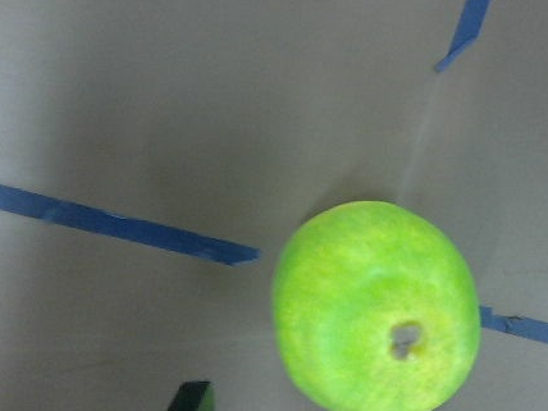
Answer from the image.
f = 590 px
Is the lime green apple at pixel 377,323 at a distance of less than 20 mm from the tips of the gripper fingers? No.
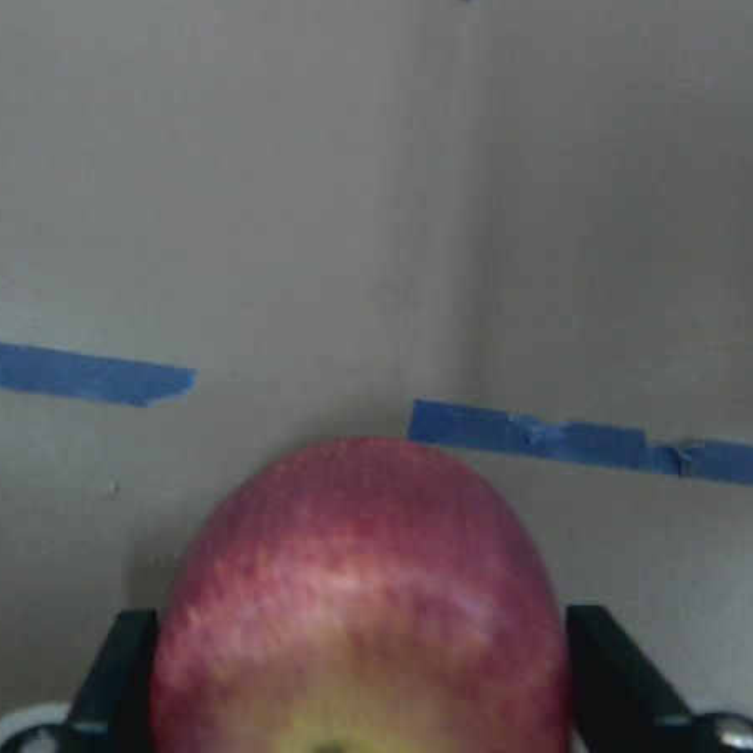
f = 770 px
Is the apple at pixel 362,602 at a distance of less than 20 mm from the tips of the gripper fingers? No.
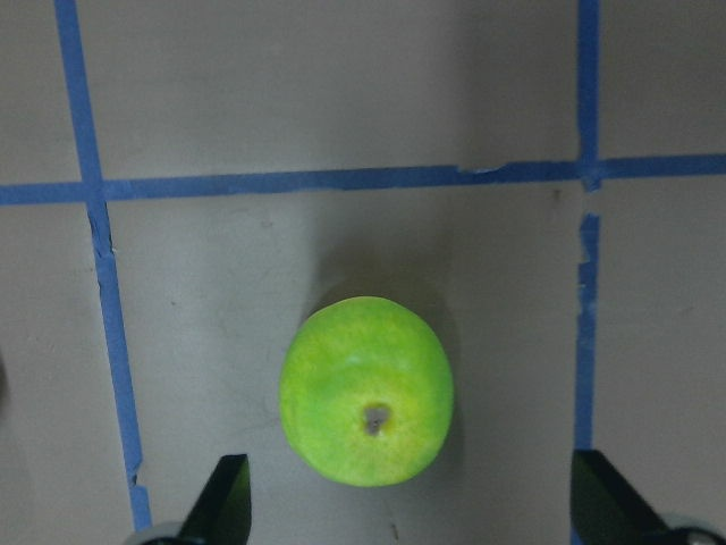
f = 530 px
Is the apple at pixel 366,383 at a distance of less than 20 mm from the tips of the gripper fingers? No.
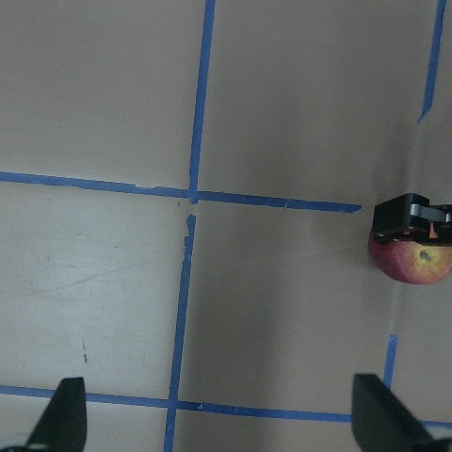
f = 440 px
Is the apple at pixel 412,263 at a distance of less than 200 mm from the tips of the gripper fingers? No.
